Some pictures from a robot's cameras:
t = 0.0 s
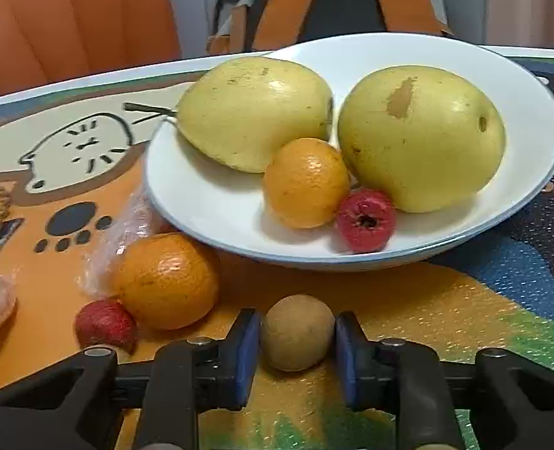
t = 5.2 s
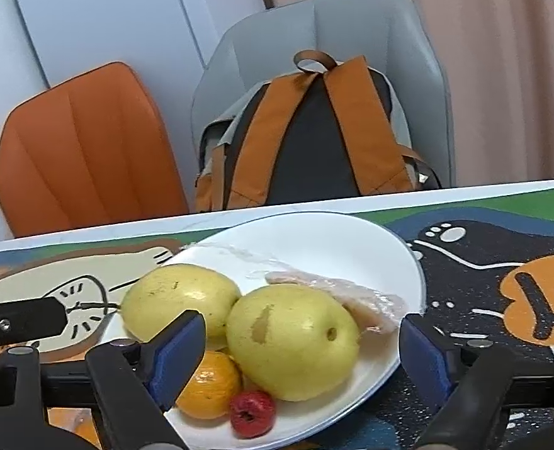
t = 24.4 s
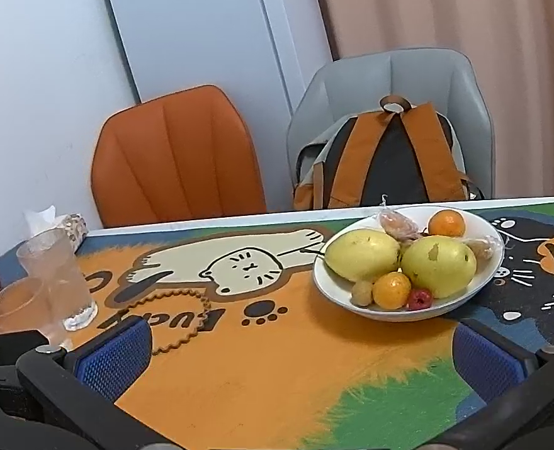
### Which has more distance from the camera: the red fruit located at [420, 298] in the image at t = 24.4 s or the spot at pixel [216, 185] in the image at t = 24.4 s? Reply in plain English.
Comparing how far the spot at pixel [216, 185] in the image at t = 24.4 s and the red fruit located at [420, 298] in the image at t = 24.4 s are from the camera, the farther is the spot at pixel [216, 185] in the image at t = 24.4 s.

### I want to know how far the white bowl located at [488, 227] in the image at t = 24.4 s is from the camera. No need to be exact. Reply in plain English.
The image puts the white bowl located at [488, 227] in the image at t = 24.4 s at a depth of 19 in.

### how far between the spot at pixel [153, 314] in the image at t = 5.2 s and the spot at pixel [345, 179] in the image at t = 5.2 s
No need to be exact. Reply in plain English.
Going straight from the spot at pixel [153, 314] in the image at t = 5.2 s to the spot at pixel [345, 179] in the image at t = 5.2 s covers 16 in.

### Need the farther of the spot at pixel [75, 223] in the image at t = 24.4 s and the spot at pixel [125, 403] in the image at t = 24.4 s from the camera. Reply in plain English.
From the camera's viewpoint, the farther of the spot at pixel [75, 223] in the image at t = 24.4 s and the spot at pixel [125, 403] in the image at t = 24.4 s is the spot at pixel [75, 223] in the image at t = 24.4 s.

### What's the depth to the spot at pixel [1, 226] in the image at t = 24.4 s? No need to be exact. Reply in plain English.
The depth at the spot at pixel [1, 226] in the image at t = 24.4 s is 38 in.

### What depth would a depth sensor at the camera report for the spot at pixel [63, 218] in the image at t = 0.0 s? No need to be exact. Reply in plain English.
The spot at pixel [63, 218] in the image at t = 0.0 s appears at a camera distance of 11 in.

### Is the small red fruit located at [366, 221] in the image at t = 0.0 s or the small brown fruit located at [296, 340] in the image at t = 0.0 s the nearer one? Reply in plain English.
When the small red fruit located at [366, 221] in the image at t = 0.0 s and the small brown fruit located at [296, 340] in the image at t = 0.0 s are compared by distance to the camera, the closer is the small brown fruit.

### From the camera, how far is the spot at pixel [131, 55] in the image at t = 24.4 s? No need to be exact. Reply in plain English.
The depth at the spot at pixel [131, 55] in the image at t = 24.4 s is 53 in.

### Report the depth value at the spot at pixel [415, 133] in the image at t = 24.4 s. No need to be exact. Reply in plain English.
Seen from the camera, the spot at pixel [415, 133] in the image at t = 24.4 s lies at a depth of 35 in.

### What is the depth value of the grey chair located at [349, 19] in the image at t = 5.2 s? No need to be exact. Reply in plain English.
The camera sees the grey chair located at [349, 19] in the image at t = 5.2 s at a depth of 29 in.

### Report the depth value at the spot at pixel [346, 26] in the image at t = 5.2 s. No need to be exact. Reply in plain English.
The distance between the lens and the spot at pixel [346, 26] in the image at t = 5.2 s is 29 in.

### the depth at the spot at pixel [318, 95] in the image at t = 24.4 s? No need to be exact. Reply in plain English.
The distance between the camera and the spot at pixel [318, 95] in the image at t = 24.4 s comes out to 42 in.

